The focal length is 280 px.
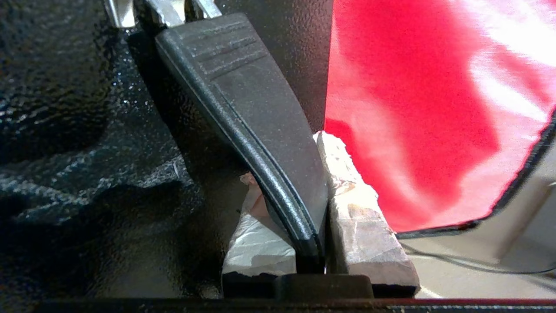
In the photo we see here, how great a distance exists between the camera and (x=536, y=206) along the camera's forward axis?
27.6 centimetres

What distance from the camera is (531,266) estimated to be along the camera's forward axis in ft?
1.097

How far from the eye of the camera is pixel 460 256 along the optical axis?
405mm

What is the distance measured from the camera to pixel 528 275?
1.149ft

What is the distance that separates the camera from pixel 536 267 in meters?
0.330

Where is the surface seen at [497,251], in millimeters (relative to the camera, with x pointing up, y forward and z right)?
(-116, 349, 274)

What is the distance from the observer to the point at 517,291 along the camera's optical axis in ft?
1.276

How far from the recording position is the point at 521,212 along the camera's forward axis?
0.292 m

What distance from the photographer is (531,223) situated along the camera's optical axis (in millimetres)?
292

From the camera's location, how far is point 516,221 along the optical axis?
302mm

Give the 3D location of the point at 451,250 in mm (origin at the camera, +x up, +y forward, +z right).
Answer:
(-134, 408, 253)
